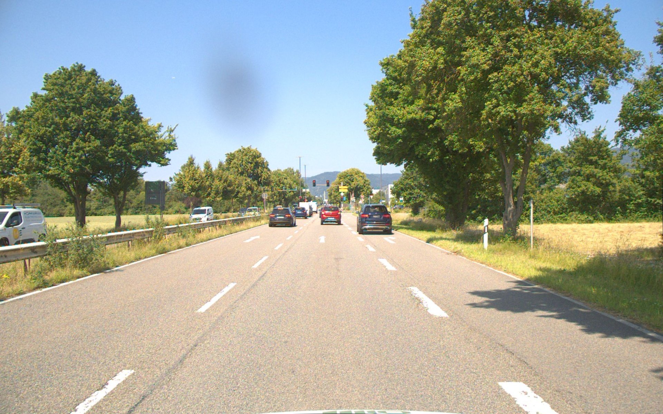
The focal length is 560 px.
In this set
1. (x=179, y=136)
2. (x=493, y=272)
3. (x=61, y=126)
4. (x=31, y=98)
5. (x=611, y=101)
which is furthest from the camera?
(x=179, y=136)

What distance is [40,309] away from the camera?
841cm

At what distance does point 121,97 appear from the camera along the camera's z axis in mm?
48348

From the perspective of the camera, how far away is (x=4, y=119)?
37.3 meters

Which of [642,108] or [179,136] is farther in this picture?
[179,136]

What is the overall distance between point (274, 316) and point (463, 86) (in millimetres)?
13601

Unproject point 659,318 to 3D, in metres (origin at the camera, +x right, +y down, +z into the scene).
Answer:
(4.26, 1.45, 7.37)

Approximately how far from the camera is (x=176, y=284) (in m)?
11.0

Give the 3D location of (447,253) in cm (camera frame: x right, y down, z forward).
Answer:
(369, 158, 1861)

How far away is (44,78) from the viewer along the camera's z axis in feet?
150

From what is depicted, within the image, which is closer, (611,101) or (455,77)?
(611,101)

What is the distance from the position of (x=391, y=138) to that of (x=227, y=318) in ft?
84.8

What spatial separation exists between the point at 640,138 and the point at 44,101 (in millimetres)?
42481

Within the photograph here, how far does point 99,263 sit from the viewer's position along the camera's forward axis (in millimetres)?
13315

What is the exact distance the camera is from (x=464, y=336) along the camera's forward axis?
262 inches

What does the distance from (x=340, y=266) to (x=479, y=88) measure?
8705 millimetres

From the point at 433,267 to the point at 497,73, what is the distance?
664 centimetres

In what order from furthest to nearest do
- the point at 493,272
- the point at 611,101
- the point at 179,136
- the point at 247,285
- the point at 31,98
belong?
the point at 179,136
the point at 31,98
the point at 611,101
the point at 493,272
the point at 247,285

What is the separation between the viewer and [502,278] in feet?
39.4

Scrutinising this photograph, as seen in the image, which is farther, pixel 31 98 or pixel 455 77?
pixel 31 98

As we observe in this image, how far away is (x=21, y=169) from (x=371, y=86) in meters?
24.0

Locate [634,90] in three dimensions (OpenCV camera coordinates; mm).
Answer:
(11778, -4270, 22080)

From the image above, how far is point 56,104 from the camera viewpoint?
42.9 meters
